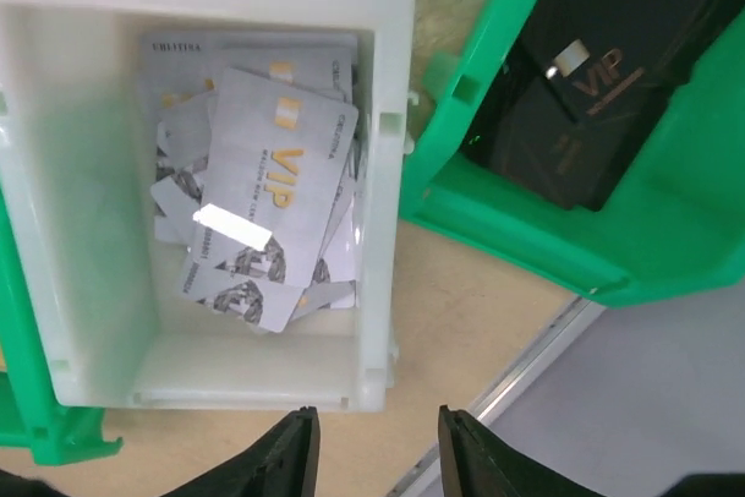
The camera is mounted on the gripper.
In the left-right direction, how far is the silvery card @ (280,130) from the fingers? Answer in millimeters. 39 mm left
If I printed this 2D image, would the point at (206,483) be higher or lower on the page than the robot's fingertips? lower
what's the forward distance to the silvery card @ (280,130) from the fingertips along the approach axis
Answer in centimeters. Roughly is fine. 12 cm
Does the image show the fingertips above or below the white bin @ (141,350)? below
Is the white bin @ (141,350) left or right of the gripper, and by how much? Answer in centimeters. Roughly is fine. 11 cm left
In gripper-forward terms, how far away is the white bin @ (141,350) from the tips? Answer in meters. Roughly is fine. 0.08 m
